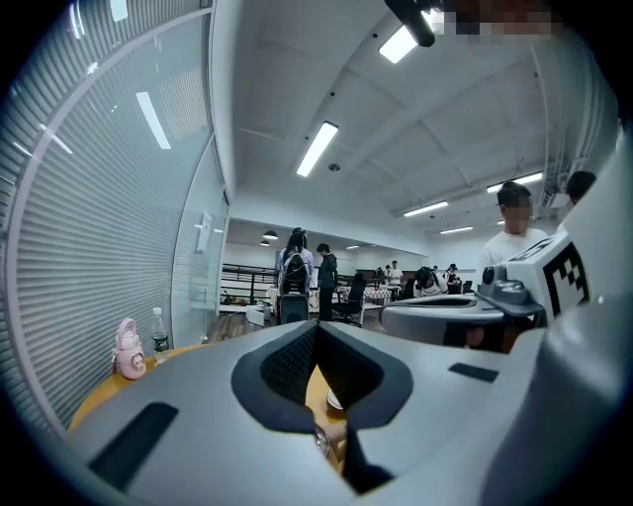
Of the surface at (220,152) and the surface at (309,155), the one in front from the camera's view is the surface at (220,152).
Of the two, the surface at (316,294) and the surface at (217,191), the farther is the surface at (316,294).
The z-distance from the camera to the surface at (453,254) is 15.3 ft.
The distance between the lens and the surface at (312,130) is 7.7 ft.
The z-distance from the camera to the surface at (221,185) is 6.2 ft.
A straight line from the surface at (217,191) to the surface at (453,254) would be 24.6 ft long.
